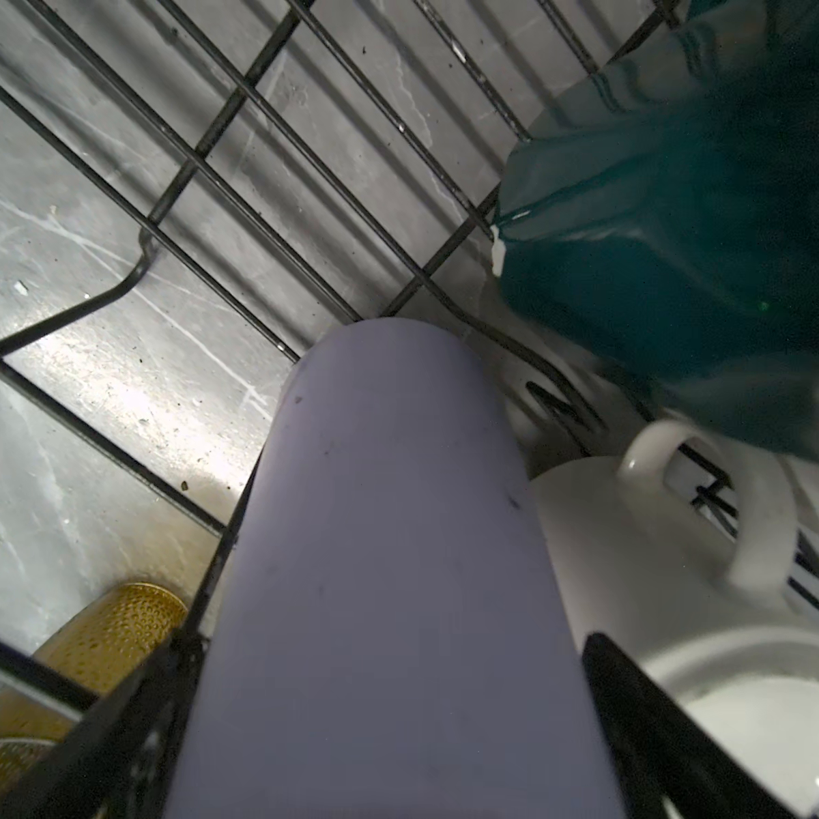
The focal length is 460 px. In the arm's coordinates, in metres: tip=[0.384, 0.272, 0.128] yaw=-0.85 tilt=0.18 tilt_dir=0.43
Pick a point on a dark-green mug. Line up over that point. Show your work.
Dark-green mug: pixel (759, 247)
Going straight down, the gripper lands at: (363, 438)
Offset right in the picture ≈ 0.051 m
Offset up in the picture ≈ 0.076 m
Picture right, in the arm's axes = (cos(yaw), sin(yaw)) = (cos(-0.85), sin(-0.85)) = (0.660, -0.751)
Picture up, in the arm's axes = (-sin(yaw), cos(yaw)) = (0.751, 0.660)
Move = offset right · picture right + offset up · picture up = 0.051 · (0.660, -0.751) + 0.076 · (0.751, 0.660) = (0.091, 0.012) m
New position = tip + move = (0.384, 0.272) + (0.091, 0.012) = (0.475, 0.284) m
Distance to move = √(0.091² + 0.012²) = 0.092 m
Lined up already (within 0.02 m)? 0.092 ≥ 0.02, so no
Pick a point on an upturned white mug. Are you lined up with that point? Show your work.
Upturned white mug: pixel (691, 602)
Going straight down, the gripper lands at: (363, 438)
Offset right in the picture ≈ 0.079 m
Offset up in the picture ≈ -0.004 m
Picture right, in the arm's axes = (cos(yaw), sin(yaw)) = (cos(-0.85), sin(-0.85)) = (0.660, -0.751)
Picture up, in the arm's axes = (-sin(yaw), cos(yaw)) = (0.751, 0.660)
Move = offset right · picture right + offset up · picture up = 0.079 · (0.660, -0.751) + (-0.004) · (0.751, 0.660) = (0.049, -0.062) m
New position = tip + move = (0.384, 0.272) + (0.049, -0.062) = (0.433, 0.210) m
Distance to move = √(0.049² + (-0.062)²) = 0.079 m
Lined up (within 0.02 m)? 0.079 ≥ 0.02, so no
